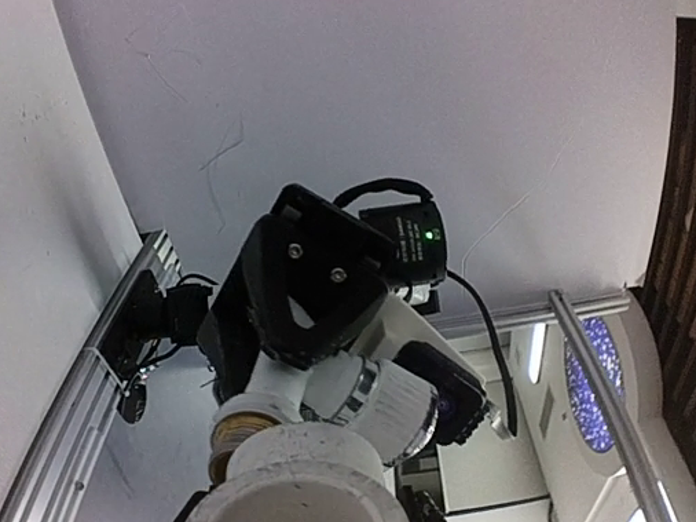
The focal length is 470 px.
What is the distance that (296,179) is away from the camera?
0.751 meters

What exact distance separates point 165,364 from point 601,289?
0.867m

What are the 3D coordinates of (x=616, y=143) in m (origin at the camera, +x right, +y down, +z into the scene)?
(0.465, -0.201, 0.703)

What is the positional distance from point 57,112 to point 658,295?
3040mm

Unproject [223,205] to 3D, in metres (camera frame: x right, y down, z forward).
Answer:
(-0.211, -0.094, 0.775)

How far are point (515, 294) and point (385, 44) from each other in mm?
532

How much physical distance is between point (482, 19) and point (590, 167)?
0.316 m

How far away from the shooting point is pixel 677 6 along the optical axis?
1.827 ft

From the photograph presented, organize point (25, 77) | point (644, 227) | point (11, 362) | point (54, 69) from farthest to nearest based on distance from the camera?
point (644, 227)
point (54, 69)
point (25, 77)
point (11, 362)

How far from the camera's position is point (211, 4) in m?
0.588

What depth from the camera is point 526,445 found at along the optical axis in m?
5.263

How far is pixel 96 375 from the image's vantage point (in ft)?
1.815

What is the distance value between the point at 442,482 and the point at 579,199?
533.3cm

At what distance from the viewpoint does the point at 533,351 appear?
5.184 meters

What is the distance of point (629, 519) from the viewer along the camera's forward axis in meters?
2.911

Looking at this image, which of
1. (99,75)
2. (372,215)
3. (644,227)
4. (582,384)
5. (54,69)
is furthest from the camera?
(582,384)

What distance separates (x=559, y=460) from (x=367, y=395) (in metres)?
5.140

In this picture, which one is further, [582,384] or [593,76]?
[582,384]

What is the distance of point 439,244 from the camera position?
29.6cm

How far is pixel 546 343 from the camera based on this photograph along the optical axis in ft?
15.215

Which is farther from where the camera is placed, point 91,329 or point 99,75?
point 99,75

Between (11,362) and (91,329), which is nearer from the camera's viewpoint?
(11,362)

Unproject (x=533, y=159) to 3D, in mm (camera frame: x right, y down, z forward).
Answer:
(307, -168, 724)
